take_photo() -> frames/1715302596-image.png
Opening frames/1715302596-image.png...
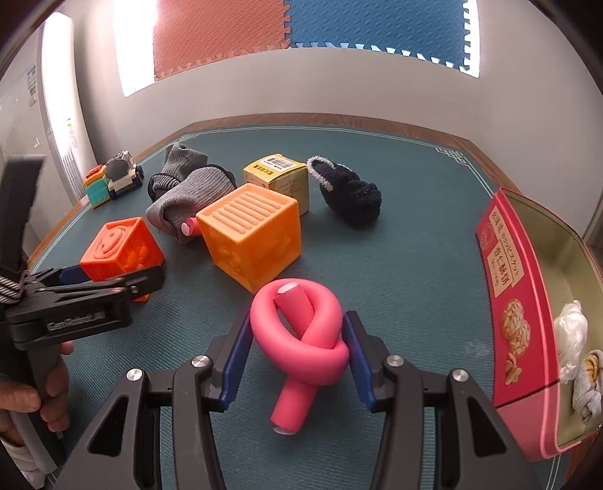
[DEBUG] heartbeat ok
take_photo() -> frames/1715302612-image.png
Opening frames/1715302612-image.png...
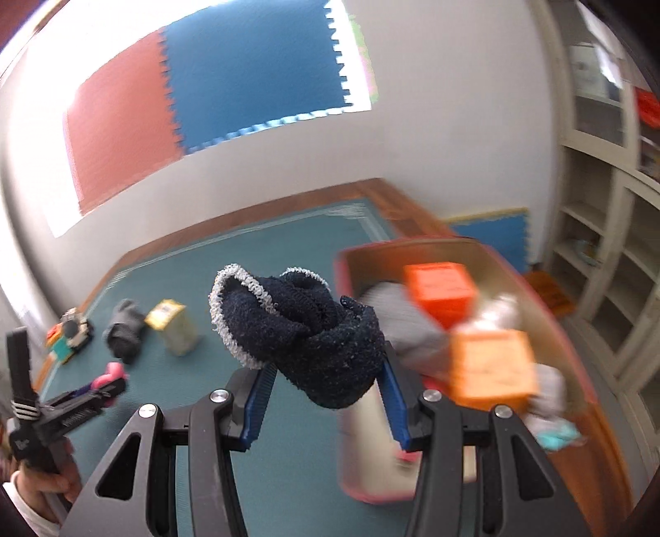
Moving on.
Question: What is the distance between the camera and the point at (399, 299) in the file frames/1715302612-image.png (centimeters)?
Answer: Around 20.9 centimeters.

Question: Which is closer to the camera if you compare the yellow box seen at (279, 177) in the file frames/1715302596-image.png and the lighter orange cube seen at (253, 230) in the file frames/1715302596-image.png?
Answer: The closer one is the lighter orange cube.

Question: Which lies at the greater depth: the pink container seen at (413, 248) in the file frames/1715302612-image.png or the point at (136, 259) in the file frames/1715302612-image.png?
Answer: The point at (136, 259) in the file frames/1715302612-image.png is further away.

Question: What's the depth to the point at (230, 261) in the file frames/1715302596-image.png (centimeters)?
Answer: Around 16.1 centimeters.

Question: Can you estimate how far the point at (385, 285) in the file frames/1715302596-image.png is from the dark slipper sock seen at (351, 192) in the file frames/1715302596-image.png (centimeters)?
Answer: Somewhere around 8.4 centimeters.

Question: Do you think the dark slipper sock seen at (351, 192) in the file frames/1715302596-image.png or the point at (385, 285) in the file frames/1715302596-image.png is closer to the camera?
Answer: The point at (385, 285) in the file frames/1715302596-image.png is nearer the lens.

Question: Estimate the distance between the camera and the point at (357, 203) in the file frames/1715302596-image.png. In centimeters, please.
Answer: Roughly 19.2 centimeters.

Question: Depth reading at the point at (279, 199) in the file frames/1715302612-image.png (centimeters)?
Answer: The point at (279, 199) in the file frames/1715302612-image.png sits about 74.6 centimeters away.

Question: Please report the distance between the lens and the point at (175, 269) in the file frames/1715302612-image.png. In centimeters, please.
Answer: That's 49.4 centimeters.

